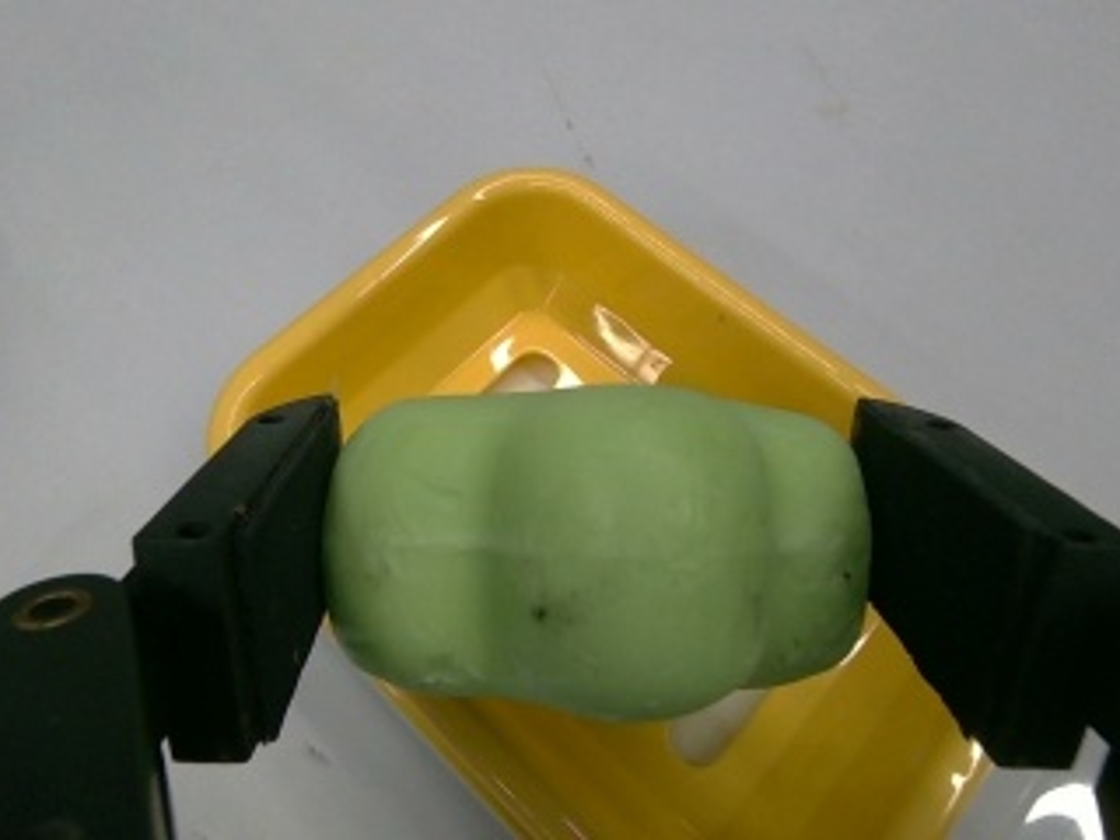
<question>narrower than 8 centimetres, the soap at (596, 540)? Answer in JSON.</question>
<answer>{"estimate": true}</answer>
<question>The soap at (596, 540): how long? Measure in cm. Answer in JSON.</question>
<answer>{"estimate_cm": 6.0}</answer>
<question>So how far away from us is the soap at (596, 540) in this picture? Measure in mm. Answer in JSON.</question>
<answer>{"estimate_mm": 69}</answer>
